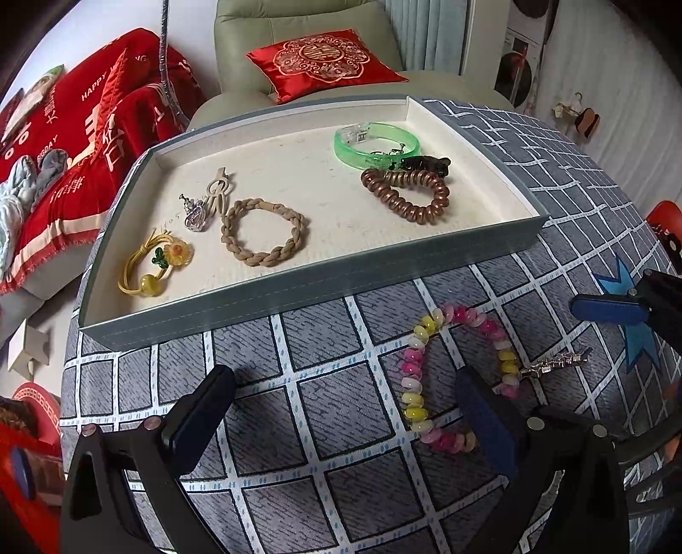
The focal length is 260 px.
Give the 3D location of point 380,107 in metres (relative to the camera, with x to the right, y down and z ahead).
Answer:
(0.040, -0.201, 0.235)

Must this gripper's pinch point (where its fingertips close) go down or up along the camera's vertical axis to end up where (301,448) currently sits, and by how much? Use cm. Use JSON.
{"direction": "down", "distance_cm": 3.3}

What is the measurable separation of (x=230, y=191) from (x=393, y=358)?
17.0cm

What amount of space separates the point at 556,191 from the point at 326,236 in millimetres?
259

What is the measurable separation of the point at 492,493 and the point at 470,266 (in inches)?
5.08

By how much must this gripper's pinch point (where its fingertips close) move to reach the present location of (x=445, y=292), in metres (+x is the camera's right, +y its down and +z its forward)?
(0.056, -0.034, 0.007)

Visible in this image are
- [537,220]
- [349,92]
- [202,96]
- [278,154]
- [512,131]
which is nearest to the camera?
[537,220]

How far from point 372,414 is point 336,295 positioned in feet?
0.197

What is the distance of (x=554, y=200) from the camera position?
7.56 inches

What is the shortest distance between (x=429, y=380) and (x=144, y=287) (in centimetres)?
16.9

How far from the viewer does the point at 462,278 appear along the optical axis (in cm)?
14.3

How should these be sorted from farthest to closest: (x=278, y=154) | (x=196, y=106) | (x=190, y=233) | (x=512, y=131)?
(x=196, y=106) → (x=512, y=131) → (x=278, y=154) → (x=190, y=233)

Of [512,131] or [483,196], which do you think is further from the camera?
[512,131]

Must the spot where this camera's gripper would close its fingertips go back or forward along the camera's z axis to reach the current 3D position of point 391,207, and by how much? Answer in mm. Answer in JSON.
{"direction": "forward", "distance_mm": 27}

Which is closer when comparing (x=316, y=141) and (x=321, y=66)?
(x=316, y=141)

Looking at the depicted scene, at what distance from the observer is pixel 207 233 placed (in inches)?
6.29

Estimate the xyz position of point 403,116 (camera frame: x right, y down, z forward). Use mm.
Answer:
(68, -201, 247)

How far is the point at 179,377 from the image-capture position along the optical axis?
113mm

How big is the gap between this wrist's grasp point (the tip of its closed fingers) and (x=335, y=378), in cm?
1.7

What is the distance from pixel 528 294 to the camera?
5.34 inches

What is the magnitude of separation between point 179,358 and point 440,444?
0.135 metres

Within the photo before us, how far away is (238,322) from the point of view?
5.05 inches

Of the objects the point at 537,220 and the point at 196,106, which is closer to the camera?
the point at 537,220

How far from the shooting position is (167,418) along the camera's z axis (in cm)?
6.6

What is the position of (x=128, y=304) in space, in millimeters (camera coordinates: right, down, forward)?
(-142, 8, 130)

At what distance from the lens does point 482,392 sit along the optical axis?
85mm

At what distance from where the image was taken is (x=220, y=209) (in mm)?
170
